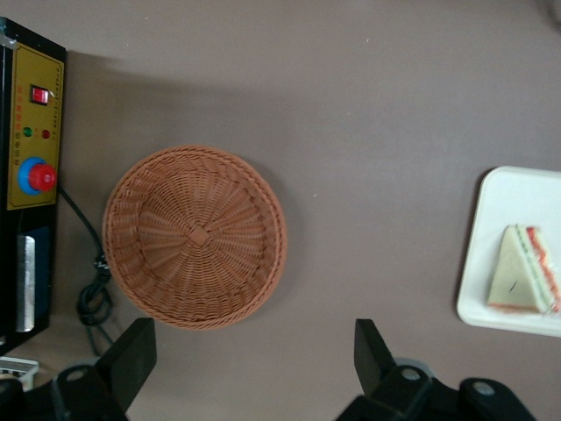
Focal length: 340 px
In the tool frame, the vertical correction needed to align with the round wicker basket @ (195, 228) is 3.7 centimeters down.
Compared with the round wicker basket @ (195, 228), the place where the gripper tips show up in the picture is lower.
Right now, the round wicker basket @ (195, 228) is 42.7 centimeters from the gripper tips.
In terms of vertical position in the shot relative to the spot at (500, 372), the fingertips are further up.
